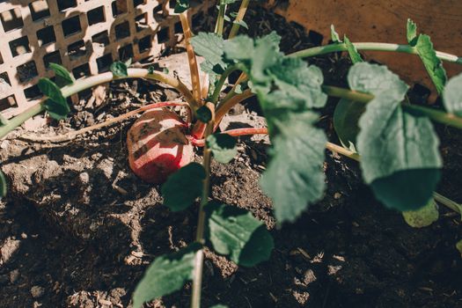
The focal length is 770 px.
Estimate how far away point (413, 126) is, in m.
0.310
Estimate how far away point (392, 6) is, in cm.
45.1
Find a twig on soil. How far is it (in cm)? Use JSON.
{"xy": [97, 126], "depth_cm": 42.3}
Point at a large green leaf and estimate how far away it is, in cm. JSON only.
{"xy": [285, 119], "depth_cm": 30.8}
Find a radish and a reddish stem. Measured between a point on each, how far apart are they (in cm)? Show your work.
Radish: pixel (158, 145), depth ~ 40.0 cm
Reddish stem: pixel (231, 133), depth ~ 40.4 cm
Gap in the image plane ~ 3.8 cm
Depth gap = 40.4 - 40.0 = 0.4 cm
Distance = sqrt(gap in the image plane**2 + depth gap**2) = sqrt(3.8**2 + 0.4**2) = 3.8 cm
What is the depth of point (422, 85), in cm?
46.4
